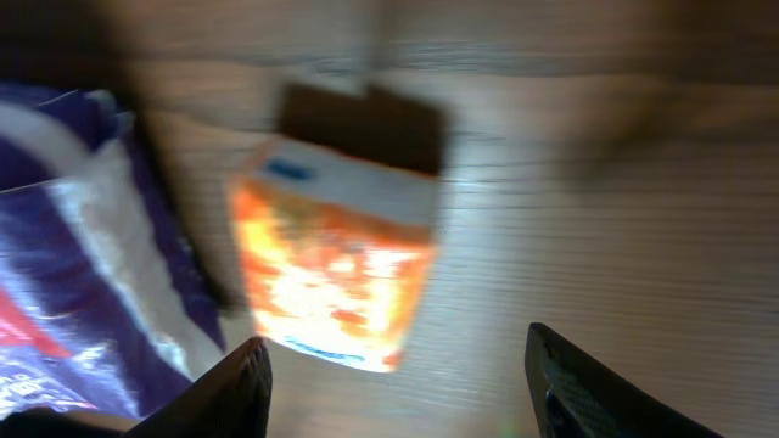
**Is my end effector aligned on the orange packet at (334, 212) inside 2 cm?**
No.

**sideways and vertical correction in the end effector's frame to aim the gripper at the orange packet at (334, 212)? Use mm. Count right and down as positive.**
-12, -34

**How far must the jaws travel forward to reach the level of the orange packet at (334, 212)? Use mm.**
13

